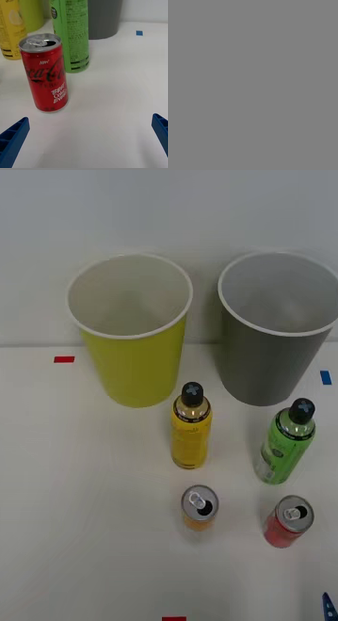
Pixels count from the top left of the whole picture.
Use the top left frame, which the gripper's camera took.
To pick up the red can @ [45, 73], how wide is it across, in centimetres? Approximately 4.9 centimetres.
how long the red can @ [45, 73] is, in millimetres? Roughly 112 millimetres at its longest.
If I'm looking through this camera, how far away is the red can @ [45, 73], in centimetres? Estimated at 20.7 centimetres.
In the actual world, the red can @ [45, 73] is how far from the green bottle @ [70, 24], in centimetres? Approximately 10.7 centimetres.
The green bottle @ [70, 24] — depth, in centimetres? I'd say 27.6 centimetres.
